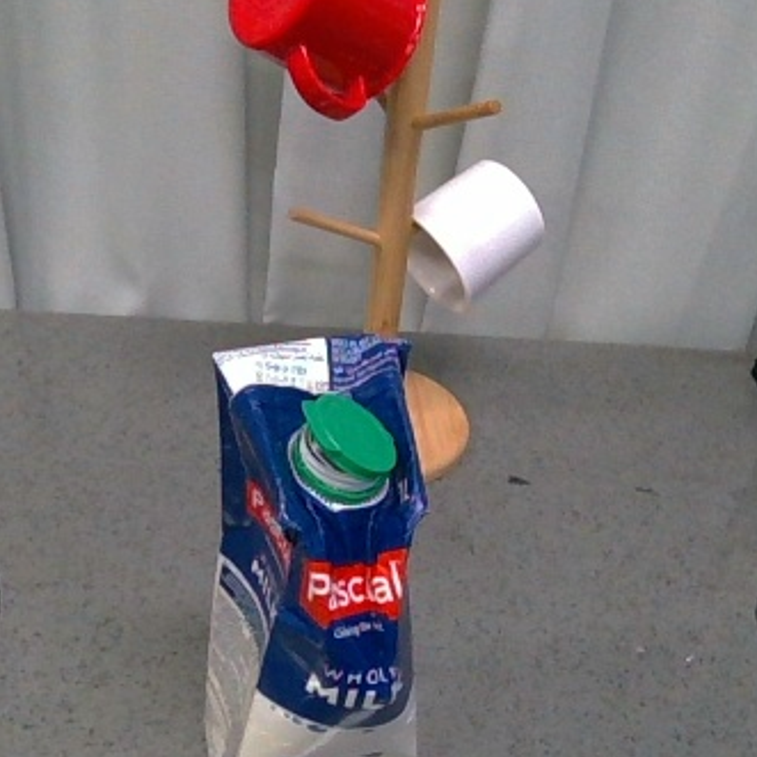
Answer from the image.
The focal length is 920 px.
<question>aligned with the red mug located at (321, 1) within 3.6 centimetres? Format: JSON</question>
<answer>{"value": true}</answer>
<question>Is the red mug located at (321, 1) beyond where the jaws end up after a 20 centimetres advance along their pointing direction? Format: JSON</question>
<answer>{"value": true}</answer>
